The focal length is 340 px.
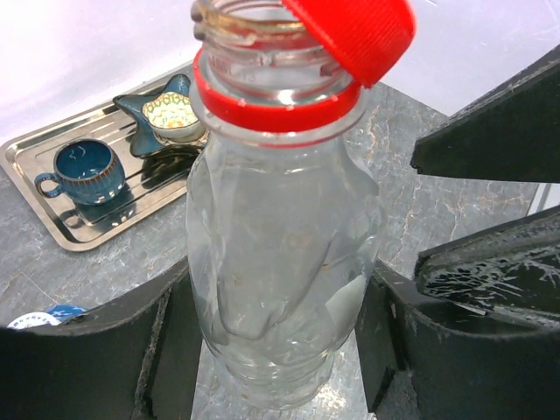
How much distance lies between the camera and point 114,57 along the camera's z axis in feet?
2.036

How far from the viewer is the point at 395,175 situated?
1.962 feet

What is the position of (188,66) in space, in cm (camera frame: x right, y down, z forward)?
(-20.7, -30.9, 73.0)

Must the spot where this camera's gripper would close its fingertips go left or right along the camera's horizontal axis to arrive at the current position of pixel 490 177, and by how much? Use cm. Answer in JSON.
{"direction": "right", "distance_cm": 7.1}

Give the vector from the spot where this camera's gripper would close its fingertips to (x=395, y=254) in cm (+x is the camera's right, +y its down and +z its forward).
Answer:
(16.4, 4.4, 35.2)

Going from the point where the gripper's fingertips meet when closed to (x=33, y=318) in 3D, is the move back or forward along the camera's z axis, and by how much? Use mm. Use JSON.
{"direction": "forward", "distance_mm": 48}

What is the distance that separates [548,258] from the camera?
0.065 meters

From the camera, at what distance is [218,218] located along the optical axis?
0.254ft

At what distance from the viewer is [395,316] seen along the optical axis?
9.1cm

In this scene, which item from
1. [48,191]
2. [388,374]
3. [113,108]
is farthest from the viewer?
[113,108]

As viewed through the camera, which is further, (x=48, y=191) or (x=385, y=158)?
(x=385, y=158)

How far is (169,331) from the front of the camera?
94 millimetres

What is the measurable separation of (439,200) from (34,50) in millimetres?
682

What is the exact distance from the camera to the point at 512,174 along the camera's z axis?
11.3 centimetres

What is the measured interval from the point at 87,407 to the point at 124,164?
1.773 ft

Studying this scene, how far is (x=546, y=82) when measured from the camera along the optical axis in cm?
9.1

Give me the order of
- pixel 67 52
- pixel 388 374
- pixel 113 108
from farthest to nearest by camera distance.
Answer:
pixel 113 108 > pixel 67 52 > pixel 388 374

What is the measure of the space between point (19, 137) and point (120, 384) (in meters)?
0.630

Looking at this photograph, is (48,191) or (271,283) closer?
(271,283)

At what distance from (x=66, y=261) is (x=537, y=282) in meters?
0.498

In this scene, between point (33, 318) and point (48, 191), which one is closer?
point (33, 318)

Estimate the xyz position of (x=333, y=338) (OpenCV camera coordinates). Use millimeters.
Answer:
(14, 36, 96)

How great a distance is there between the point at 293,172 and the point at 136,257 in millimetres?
434

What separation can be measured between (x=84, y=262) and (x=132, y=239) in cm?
6.4

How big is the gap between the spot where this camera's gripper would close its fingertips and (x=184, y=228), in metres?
0.365

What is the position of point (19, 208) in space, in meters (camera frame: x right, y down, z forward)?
(-0.371, -0.004, 0.475)

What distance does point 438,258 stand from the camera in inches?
3.07
